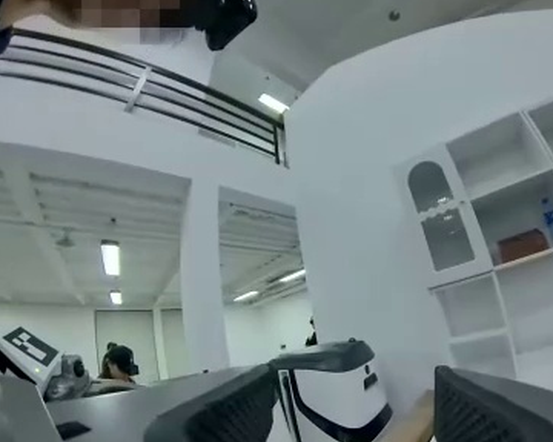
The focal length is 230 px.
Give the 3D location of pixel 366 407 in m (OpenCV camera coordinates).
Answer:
(0.422, 1.001, 0.941)

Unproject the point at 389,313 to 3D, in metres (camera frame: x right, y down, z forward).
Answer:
(0.749, 0.637, 1.369)

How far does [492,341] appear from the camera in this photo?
757 mm

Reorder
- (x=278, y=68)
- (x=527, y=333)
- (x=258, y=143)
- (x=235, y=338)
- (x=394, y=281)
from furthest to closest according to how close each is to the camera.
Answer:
1. (x=235, y=338)
2. (x=278, y=68)
3. (x=258, y=143)
4. (x=394, y=281)
5. (x=527, y=333)

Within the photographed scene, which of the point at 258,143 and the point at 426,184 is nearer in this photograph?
the point at 426,184

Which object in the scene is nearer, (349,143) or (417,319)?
(417,319)

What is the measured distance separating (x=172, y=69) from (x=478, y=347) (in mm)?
4178

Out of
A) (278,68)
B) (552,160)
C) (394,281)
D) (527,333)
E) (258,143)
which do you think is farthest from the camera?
(278,68)

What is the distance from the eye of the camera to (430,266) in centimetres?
89.1

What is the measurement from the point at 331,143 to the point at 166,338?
7.334m

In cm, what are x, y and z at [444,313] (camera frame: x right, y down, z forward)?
(77.5, 43.7, 84.3)

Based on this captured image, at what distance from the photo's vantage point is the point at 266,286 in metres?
6.260

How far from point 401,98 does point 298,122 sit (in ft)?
4.718

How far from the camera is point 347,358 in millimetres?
1080

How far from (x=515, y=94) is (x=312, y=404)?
2.203 meters

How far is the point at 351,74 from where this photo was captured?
2.210m

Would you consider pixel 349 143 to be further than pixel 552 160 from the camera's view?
Yes

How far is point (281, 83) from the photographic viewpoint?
4.639 meters

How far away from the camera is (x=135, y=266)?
417.1 cm

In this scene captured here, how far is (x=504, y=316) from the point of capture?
0.585 m

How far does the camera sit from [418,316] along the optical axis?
118.3 cm

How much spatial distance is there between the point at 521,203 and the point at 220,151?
240.7 cm

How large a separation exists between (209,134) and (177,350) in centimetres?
665.3
